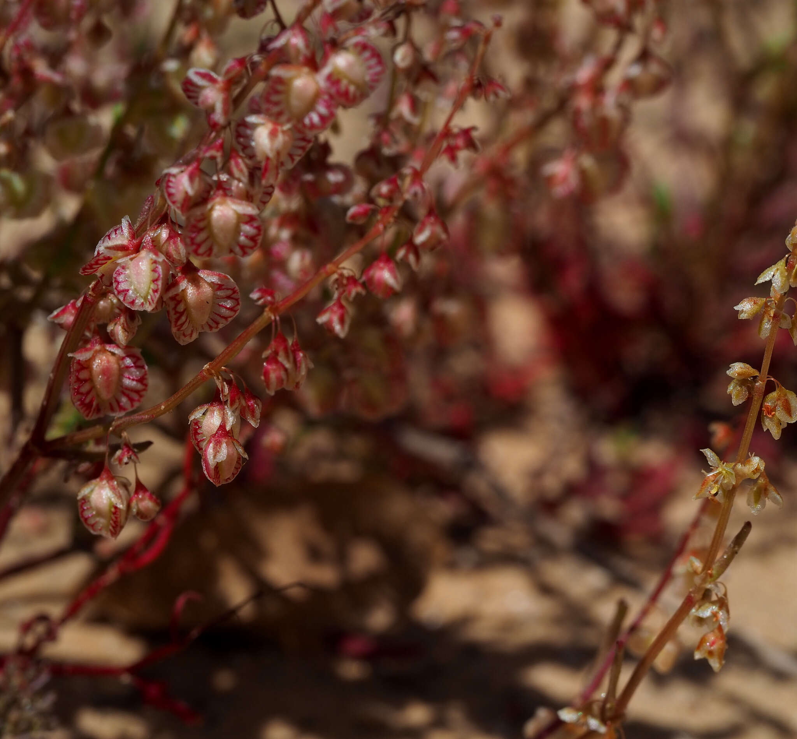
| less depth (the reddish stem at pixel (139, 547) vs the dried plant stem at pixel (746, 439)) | the dried plant stem |
